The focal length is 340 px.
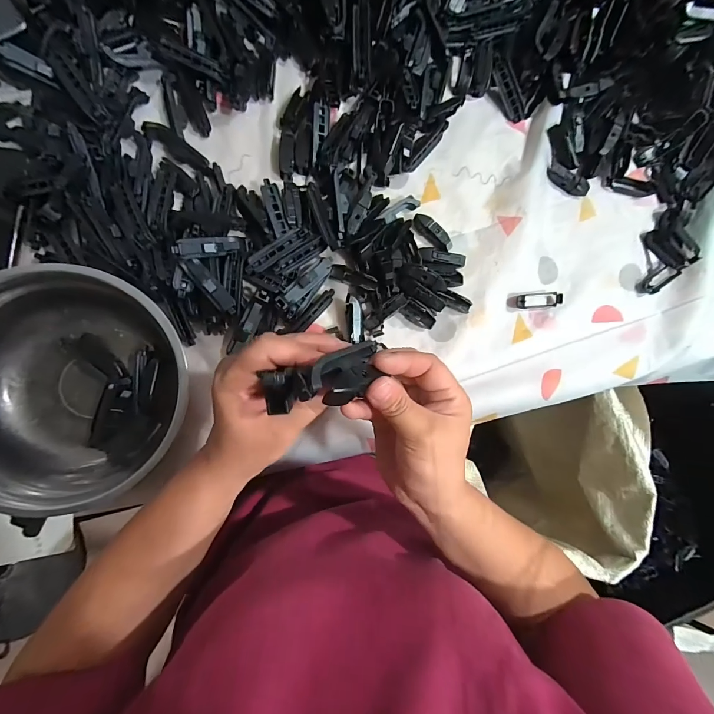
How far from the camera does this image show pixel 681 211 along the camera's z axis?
395 millimetres

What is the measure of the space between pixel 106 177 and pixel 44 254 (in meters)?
0.099

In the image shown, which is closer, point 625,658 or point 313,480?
point 625,658

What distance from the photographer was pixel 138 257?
1.054 feet

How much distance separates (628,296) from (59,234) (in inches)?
24.12

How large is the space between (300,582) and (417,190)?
38.8 cm

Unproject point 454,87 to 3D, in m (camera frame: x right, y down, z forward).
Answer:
(0.113, -0.312, 0.389)

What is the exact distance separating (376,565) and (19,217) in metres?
0.455

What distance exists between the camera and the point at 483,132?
395 millimetres

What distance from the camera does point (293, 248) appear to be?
1.124 feet

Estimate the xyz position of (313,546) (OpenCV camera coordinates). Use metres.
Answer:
(-0.035, 0.150, 0.265)

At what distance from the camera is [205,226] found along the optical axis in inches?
13.04

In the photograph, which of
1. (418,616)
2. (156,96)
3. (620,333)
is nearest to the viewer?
(418,616)

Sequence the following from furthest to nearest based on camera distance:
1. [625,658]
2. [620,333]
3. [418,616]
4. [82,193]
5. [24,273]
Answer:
[620,333] > [82,193] > [24,273] > [625,658] > [418,616]

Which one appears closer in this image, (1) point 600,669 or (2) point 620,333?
(1) point 600,669

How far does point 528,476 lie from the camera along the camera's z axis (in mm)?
663

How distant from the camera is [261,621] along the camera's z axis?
7.58 inches

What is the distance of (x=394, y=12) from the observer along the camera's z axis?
36.4 centimetres

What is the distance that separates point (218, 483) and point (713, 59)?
648mm

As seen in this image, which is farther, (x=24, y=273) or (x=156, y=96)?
(x=156, y=96)

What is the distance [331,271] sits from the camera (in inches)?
14.34

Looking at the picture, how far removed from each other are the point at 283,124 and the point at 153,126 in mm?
129

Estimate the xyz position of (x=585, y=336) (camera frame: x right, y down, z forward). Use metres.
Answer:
(0.263, -0.023, 0.387)
